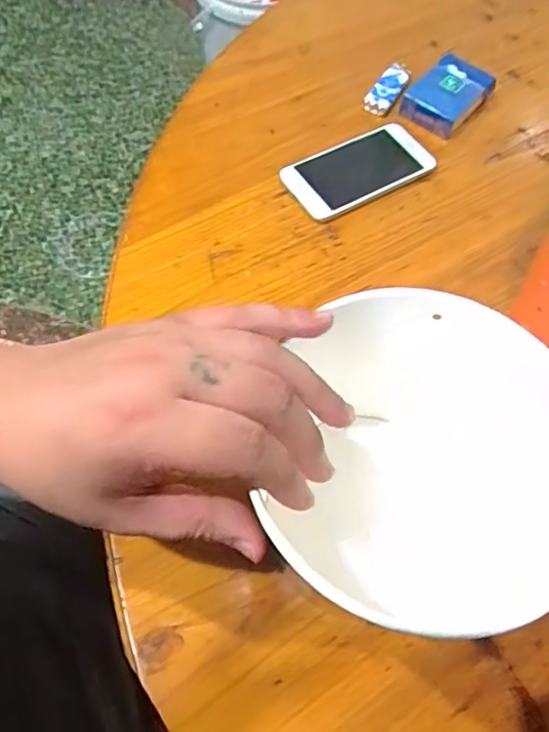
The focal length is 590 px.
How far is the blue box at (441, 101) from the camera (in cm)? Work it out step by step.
Edges: (474, 65), (417, 124)
Physical size across the line of sight ≈ 7.9 cm
Size in the image = sqrt((474 - 417)^2 + (124 - 65)^2) = 82 px
Distance = focal length * physical size / size in the image = 590 * 7.9 / 82 = 56.8 cm
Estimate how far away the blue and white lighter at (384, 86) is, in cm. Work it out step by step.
Edges: (404, 66), (370, 113)
Physical size across the line of sight ≈ 5.6 cm
Size in the image = sqrt((404 - 370)^2 + (113 - 66)^2) = 58 px
Distance = focal length * physical size / size in the image = 590 * 5.6 / 58 = 57.0 cm
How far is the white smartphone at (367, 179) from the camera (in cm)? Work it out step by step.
Edges: (294, 198), (419, 143)
Physical size across the line of sight ≈ 11.9 cm
Size in the image = sqrt((419 - 294)^2 + (198 - 143)^2) = 137 px
Distance = focal length * physical size / size in the image = 590 * 11.9 / 137 = 51.2 cm
